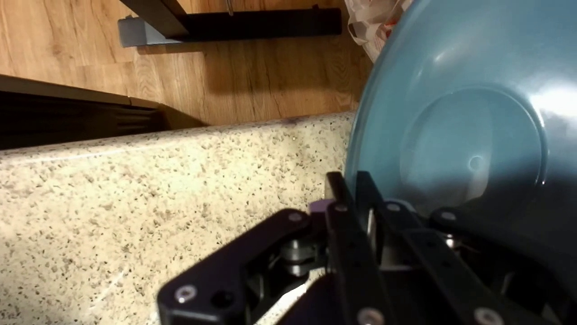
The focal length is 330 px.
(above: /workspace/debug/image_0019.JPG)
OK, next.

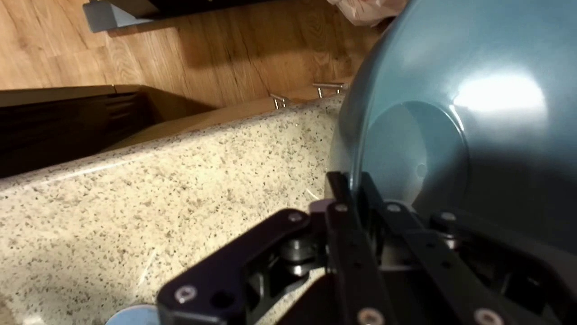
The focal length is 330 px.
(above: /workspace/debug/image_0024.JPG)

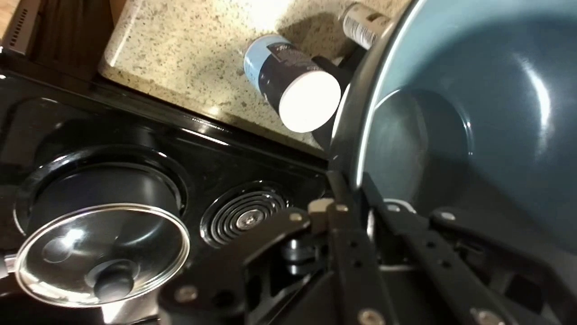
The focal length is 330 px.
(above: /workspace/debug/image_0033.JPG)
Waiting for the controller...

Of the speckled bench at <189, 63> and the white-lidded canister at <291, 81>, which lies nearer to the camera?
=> the white-lidded canister
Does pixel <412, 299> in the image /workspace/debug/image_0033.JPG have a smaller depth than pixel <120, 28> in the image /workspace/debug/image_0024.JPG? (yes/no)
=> yes
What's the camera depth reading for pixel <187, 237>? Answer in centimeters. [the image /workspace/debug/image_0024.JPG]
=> 33.9cm
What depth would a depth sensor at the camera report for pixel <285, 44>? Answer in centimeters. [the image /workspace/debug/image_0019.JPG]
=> 107.2cm
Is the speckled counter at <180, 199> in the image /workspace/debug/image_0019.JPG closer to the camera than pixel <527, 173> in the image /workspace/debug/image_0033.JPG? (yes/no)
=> no
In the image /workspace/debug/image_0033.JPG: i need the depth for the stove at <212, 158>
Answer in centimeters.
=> 51.4cm
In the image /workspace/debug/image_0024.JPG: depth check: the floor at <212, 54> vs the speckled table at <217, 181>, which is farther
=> the floor
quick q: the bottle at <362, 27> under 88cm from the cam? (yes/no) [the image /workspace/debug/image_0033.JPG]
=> yes
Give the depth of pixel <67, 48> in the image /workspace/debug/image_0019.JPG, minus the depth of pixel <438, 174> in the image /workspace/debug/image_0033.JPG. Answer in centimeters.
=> 78.1cm
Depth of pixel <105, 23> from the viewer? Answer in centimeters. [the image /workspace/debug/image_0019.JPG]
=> 102.6cm
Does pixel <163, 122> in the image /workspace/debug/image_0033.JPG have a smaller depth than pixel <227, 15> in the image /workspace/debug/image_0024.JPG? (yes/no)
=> yes
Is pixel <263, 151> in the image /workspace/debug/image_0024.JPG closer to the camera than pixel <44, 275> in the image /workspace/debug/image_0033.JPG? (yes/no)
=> yes
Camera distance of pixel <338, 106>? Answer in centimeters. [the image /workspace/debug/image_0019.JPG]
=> 111.5cm
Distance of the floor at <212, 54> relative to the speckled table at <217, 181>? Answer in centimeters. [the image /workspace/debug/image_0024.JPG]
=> 85.2cm
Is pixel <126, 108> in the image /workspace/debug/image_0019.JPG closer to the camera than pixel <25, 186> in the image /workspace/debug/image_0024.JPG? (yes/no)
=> no
